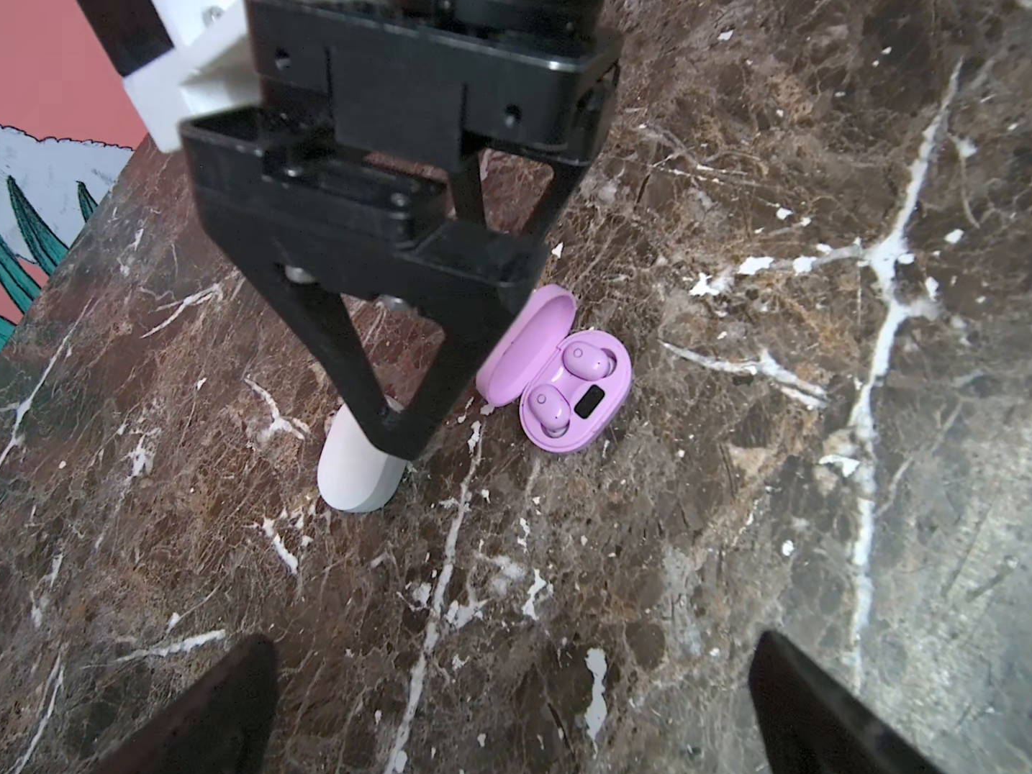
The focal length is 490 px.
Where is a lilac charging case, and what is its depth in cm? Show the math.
Location: (524, 365)
Opposite edges: (520, 414), (595, 330)
Span in pixels = sqrt((595 - 520)^2 + (414 - 330)^2) = 113 px
Physical span ≈ 5.2 cm
Depth = focal length * physical span / span in pixels = 490 * 5.2 / 113 = 22.5 cm
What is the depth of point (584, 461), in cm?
23.3
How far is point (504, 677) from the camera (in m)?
0.218
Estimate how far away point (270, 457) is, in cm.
30.1
